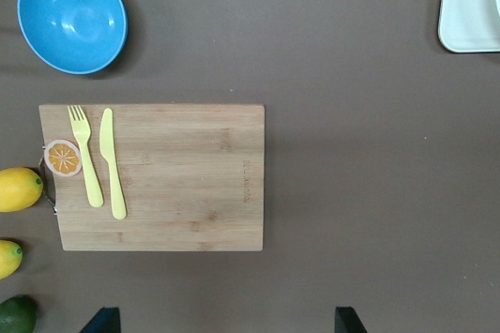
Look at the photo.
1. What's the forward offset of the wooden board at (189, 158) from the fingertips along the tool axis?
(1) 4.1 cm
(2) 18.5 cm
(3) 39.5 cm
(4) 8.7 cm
(3)
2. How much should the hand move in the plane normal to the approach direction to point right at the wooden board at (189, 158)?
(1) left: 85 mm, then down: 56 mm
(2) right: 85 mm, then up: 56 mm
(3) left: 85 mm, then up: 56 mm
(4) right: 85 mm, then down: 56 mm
(3)
